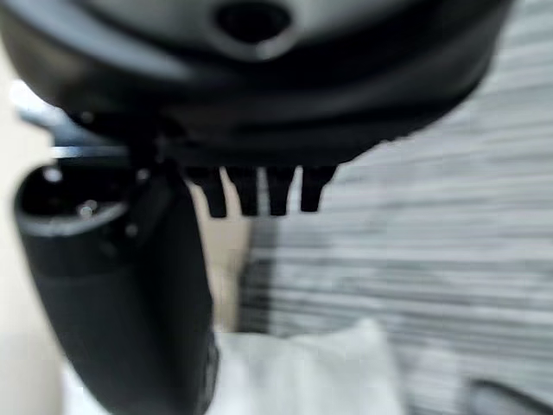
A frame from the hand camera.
measured depth of pixel column 202, row 335	3.8 inches.
range pixel column 250, row 44 to pixel column 320, row 192	3.2 inches.
pixel column 202, row 335 / pixel column 373, row 139 distance	3.5 inches.
pixel column 250, row 44 depth	1.8 inches.
sensor-to-pixel column 373, row 139 distance	2.8 inches.
distance from camera to pixel column 320, row 192	4.8 inches.
pixel column 291, row 133 → pixel column 372, row 98 length	0.8 inches.
